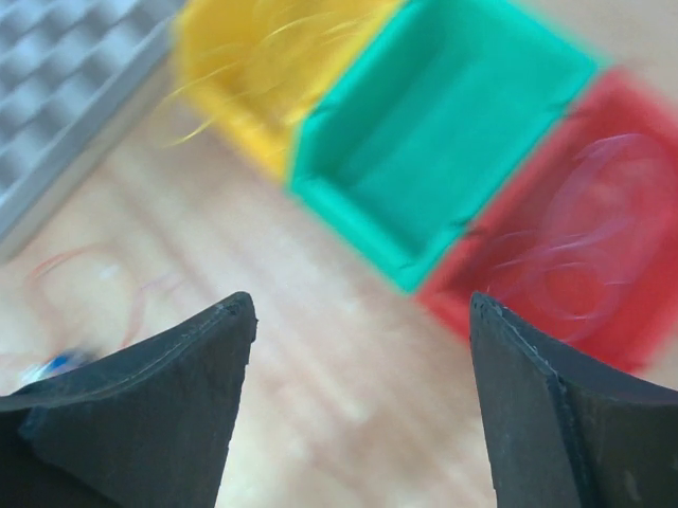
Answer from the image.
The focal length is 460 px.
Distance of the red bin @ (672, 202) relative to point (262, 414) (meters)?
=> 0.339 m
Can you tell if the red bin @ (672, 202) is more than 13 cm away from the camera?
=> yes
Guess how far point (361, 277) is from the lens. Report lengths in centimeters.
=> 35.0 cm
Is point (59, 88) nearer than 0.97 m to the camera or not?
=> yes
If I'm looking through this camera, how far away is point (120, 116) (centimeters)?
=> 39.6 cm
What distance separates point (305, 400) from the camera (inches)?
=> 13.9 in
